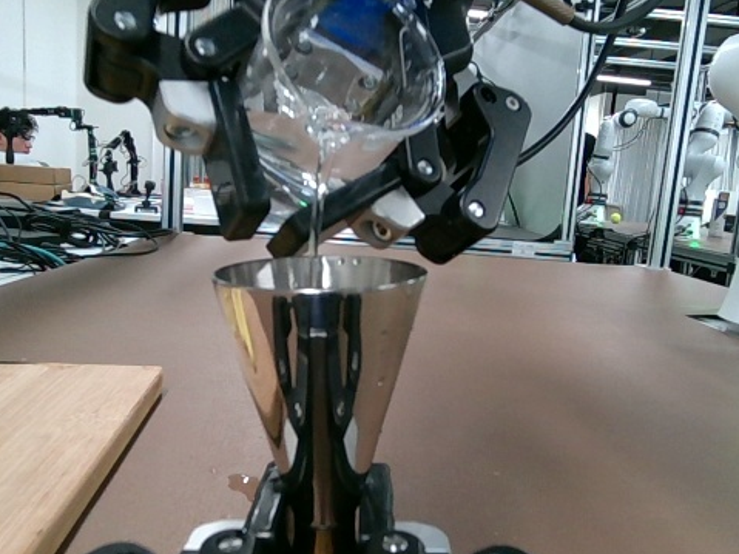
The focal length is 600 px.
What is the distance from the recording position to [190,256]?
1077 mm

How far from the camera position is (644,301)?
973 millimetres

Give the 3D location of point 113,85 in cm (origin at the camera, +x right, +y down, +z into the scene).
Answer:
(-7.9, -5.9, 18.2)

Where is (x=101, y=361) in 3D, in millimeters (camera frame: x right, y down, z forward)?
(-213, 67, 471)

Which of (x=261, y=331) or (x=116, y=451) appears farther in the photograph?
(x=116, y=451)

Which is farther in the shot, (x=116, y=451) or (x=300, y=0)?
(x=116, y=451)

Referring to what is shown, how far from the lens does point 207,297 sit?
752 mm

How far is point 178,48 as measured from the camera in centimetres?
18.2

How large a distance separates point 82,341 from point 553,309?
60.9 cm

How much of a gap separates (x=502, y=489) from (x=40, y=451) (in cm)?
23.6

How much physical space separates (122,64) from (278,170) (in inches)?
2.17

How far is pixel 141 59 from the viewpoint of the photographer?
17.5cm

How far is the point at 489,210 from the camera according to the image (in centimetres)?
21.2

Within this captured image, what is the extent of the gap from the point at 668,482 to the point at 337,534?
11.31 inches

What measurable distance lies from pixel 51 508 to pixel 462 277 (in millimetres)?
904

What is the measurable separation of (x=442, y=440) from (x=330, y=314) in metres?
0.29

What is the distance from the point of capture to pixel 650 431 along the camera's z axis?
1.384 ft

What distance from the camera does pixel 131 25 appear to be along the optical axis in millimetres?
171

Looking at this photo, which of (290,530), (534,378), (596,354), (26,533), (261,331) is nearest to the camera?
(261,331)

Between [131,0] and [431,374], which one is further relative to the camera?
[431,374]

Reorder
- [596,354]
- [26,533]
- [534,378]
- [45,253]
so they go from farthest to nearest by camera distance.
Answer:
1. [45,253]
2. [596,354]
3. [534,378]
4. [26,533]

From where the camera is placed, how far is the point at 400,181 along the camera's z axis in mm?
208

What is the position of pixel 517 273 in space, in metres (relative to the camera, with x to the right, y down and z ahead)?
(0.289, -0.006, 1.170)
